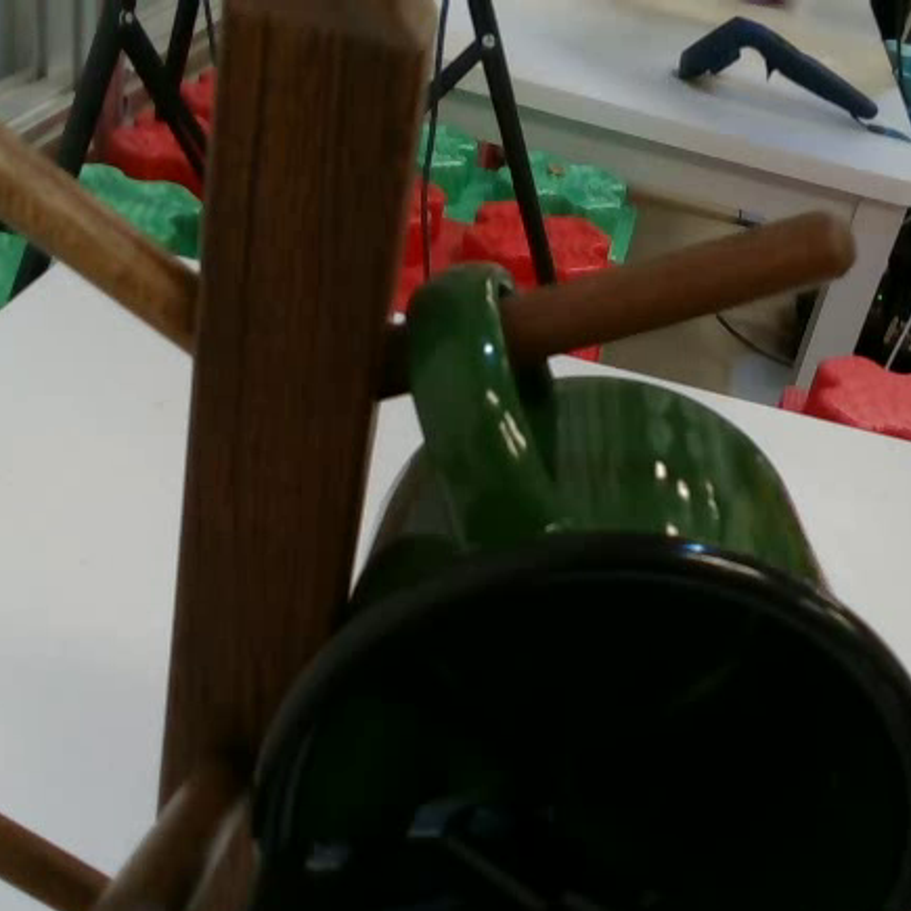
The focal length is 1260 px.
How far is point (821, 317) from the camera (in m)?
1.39
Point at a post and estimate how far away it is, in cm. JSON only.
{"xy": [319, 99], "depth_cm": 14.6}
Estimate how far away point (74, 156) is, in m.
0.83
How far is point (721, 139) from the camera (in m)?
1.28
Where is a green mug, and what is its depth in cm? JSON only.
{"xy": [604, 539], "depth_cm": 15.0}
